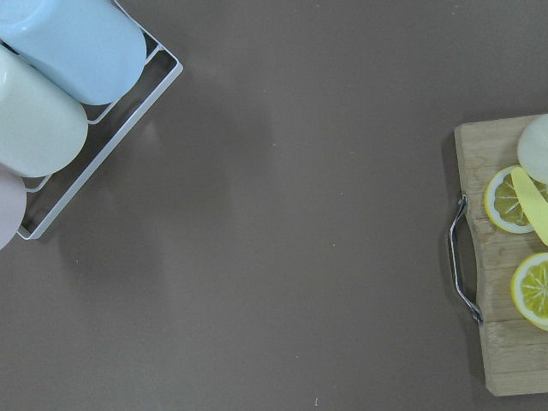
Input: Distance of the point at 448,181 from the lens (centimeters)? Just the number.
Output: 36.5
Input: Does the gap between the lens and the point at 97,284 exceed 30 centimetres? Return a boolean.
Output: true
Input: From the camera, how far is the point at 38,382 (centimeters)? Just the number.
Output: 39.3
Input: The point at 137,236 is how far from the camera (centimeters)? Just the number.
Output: 38.8
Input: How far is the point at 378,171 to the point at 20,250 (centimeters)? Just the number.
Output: 36.1
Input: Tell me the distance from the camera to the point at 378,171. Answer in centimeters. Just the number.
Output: 37.0
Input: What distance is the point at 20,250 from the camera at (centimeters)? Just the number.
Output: 39.8
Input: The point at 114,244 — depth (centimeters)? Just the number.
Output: 39.0
